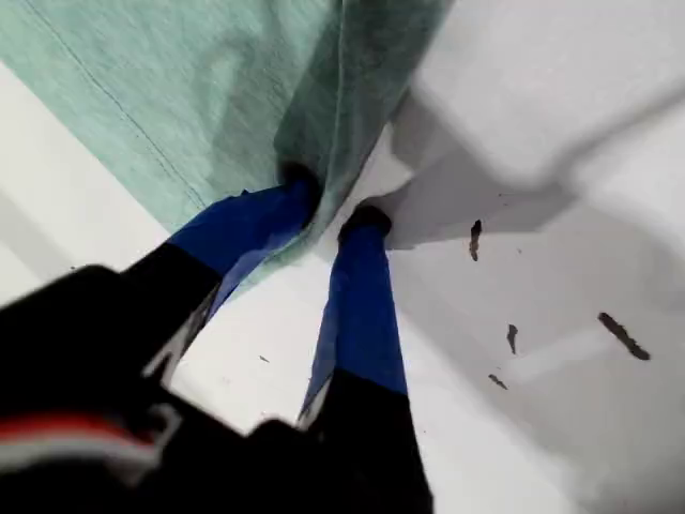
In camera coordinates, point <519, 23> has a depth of 10.3 centimetres.
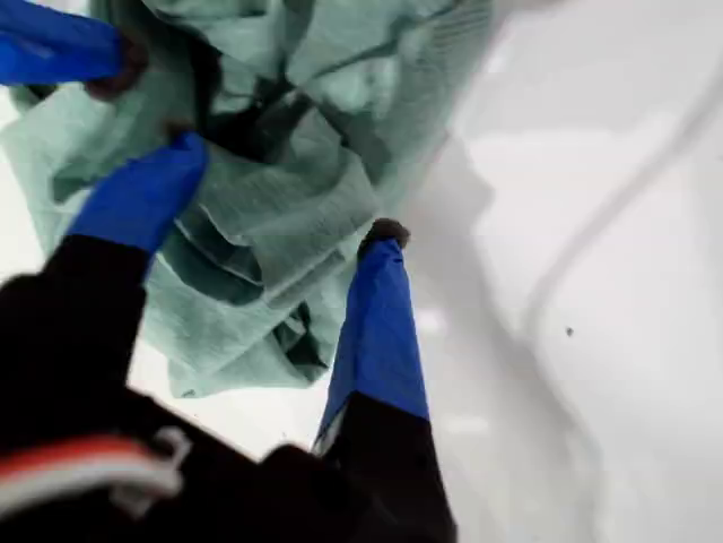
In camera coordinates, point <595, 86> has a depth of 18.0 centimetres.
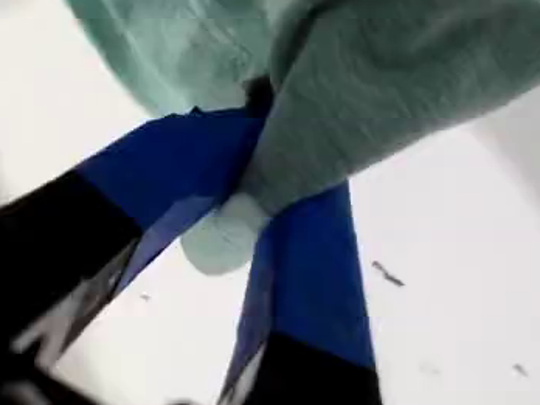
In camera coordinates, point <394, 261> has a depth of 22.0 centimetres.
